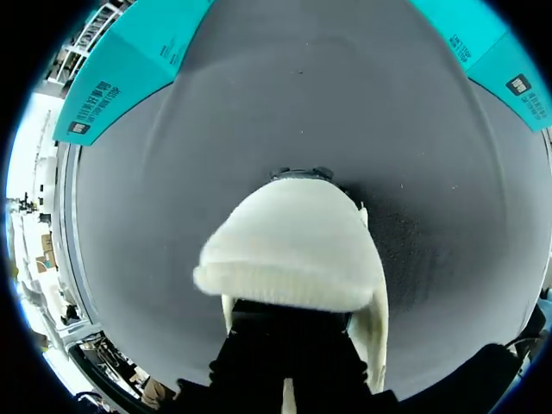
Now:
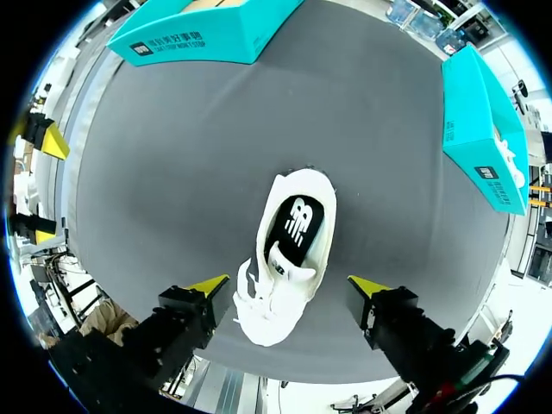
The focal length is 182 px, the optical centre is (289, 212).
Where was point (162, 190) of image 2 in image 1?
[141, 273]
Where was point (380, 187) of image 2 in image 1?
[429, 156]
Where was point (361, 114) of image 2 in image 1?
[344, 60]
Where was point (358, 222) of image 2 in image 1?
[418, 228]
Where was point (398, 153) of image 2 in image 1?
[424, 95]
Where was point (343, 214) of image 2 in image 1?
[392, 226]
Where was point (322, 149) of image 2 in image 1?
[311, 133]
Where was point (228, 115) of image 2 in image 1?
[166, 152]
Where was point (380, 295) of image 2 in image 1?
on the gripper
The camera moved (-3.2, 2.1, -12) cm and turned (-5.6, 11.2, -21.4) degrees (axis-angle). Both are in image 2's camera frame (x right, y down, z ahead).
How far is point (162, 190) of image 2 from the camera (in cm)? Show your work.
Same point in image 1: (141, 273)
Lens distortion: too large to triangulate
Depth by eye ≈ 25.9 cm
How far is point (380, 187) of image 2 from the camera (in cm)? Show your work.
Same point in image 1: (429, 156)
Lens distortion: too large to triangulate
Depth by eye ≈ 26.6 cm
